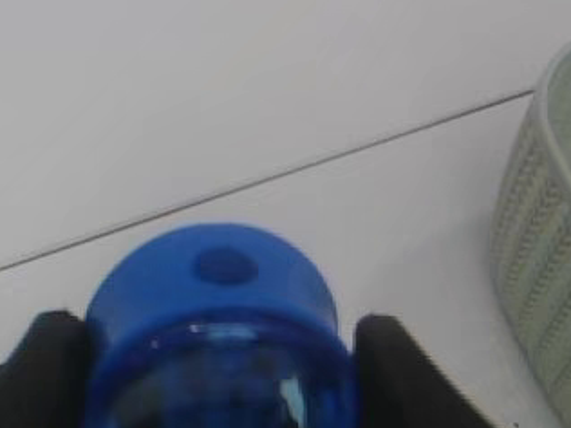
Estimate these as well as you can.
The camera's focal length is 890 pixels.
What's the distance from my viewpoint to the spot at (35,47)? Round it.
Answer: Approx. 35 cm
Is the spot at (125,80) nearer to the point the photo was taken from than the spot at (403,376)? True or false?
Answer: False
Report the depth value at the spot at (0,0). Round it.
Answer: Approx. 36 cm
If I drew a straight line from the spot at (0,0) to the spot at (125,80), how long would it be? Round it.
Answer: Approx. 7 cm
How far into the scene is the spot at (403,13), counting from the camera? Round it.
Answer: Approx. 38 cm
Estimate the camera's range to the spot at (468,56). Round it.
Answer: Approx. 37 cm
